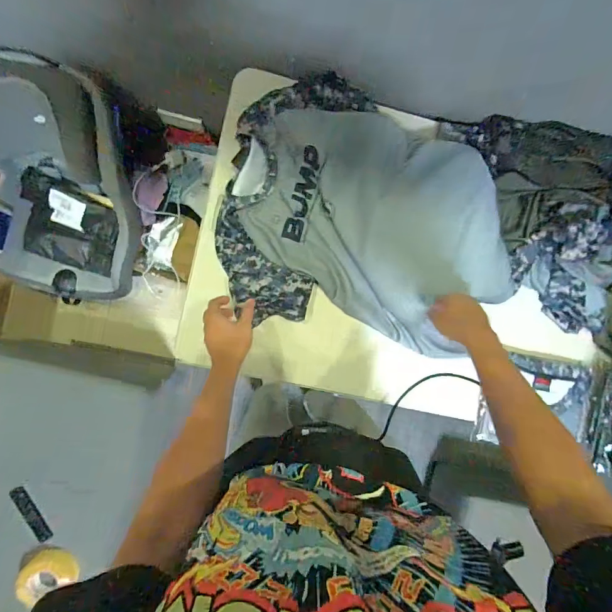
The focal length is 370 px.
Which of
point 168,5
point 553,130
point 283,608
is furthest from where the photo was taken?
point 168,5

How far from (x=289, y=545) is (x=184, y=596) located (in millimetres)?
86

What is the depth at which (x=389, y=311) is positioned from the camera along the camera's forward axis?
0.75 metres

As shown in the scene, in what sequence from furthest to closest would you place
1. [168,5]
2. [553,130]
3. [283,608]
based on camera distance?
[168,5] > [553,130] > [283,608]

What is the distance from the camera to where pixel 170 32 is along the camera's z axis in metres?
1.03

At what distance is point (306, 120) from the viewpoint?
712 mm

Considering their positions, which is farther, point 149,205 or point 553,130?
point 149,205

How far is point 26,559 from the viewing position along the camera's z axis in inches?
38.85

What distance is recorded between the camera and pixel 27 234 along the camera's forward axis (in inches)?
45.63

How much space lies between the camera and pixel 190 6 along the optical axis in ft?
3.32

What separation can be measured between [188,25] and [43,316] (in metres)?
1.06

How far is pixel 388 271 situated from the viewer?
727 mm

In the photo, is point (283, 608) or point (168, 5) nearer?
point (283, 608)

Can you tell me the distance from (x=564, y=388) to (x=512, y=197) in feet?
1.37

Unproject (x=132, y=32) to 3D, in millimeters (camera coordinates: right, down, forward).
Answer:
(-461, -727, 993)

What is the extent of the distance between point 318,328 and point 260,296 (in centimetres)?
13.3

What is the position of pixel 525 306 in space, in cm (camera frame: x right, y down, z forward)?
(48.7, 0.1, 82.7)

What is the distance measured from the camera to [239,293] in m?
0.73

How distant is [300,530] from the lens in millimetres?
316

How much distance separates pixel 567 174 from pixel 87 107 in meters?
1.08

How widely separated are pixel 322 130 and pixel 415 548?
677 millimetres

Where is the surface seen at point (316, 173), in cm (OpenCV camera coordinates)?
(2.0, -25.9, 73.1)

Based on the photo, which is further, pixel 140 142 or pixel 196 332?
pixel 140 142
